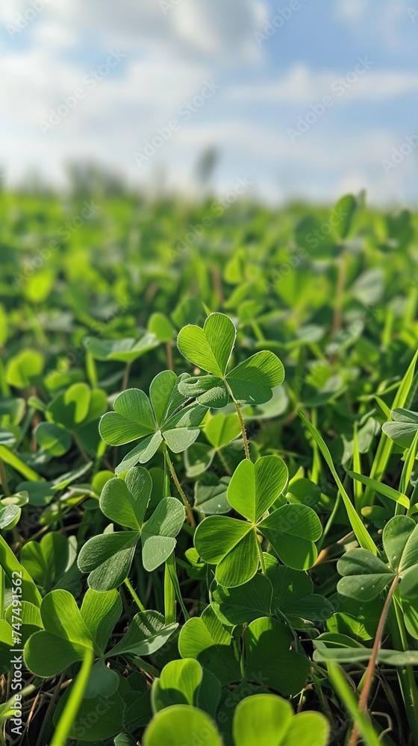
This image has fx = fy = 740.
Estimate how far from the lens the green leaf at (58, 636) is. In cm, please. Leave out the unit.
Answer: 17.8
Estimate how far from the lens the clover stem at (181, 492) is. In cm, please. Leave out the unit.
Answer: 19.3
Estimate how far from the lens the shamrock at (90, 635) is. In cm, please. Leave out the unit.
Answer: 18.0
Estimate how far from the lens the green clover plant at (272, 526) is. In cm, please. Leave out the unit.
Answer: 18.2
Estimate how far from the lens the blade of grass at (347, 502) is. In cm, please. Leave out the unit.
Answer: 18.7
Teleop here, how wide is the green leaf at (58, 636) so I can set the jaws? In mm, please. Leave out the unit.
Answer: 15
